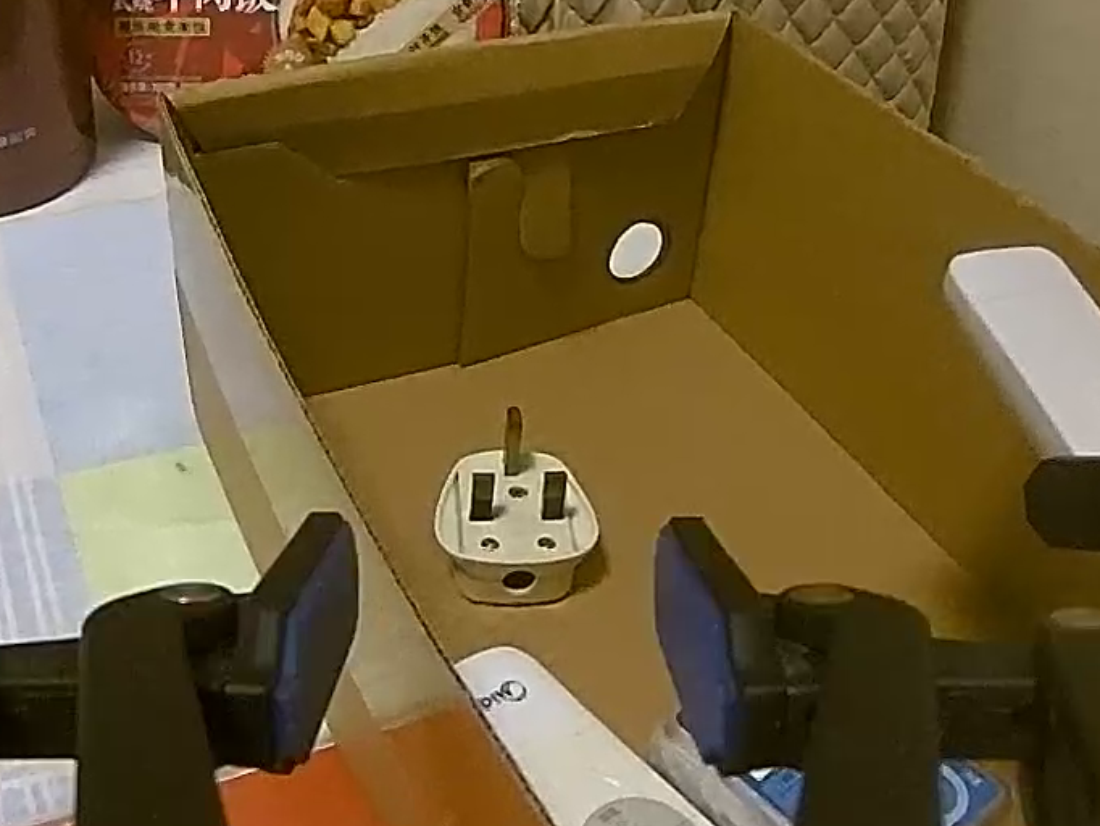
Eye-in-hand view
Q1. Is the width of the white charger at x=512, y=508 over 0.9 inches?
A1. Yes.

Q2. Against the long white remote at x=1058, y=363, is the white charger down or up in the picture?
A2. Down.

Q3. in the photo, does the cardboard box at x=395, y=239 have to go down or up to get to the long white remote?
A3. Down.

